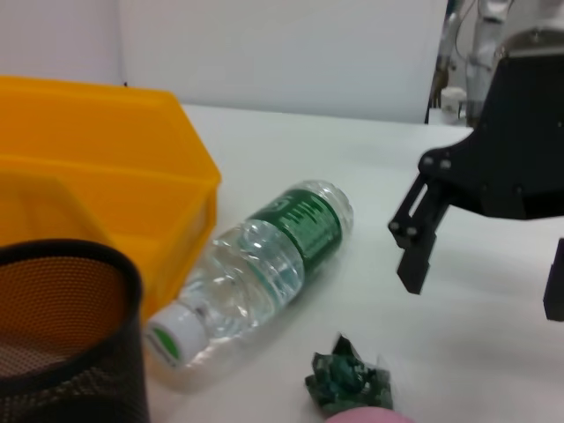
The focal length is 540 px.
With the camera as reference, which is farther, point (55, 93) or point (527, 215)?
point (55, 93)

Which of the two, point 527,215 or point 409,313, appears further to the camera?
point 409,313

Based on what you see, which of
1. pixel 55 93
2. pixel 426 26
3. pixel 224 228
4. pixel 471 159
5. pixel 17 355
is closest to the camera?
pixel 17 355

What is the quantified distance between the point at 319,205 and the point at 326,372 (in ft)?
0.42

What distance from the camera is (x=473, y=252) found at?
0.42 metres

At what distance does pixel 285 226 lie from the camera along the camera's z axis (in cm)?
34.3

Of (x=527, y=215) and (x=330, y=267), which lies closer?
(x=527, y=215)

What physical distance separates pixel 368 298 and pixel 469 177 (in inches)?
4.90

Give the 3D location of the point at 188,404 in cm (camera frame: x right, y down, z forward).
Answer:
(-4.6, 10.1, 28.7)

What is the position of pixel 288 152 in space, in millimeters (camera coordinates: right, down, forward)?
(14, -66, 581)

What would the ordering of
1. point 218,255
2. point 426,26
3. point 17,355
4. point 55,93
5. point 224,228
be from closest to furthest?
point 17,355 → point 218,255 → point 55,93 → point 224,228 → point 426,26

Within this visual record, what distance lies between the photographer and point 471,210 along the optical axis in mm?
291

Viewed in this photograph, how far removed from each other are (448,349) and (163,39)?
0.53m

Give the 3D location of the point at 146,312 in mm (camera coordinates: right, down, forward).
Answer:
(-70, 54, 293)

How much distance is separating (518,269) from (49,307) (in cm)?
32.7

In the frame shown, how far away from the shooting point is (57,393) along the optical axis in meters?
0.18

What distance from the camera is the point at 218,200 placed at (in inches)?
19.01

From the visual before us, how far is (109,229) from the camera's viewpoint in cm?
41.6

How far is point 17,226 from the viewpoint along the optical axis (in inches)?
10.85

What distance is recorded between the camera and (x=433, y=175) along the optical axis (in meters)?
0.29

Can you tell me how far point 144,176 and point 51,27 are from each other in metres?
0.26

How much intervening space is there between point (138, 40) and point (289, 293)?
485mm

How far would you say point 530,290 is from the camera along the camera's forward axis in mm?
385
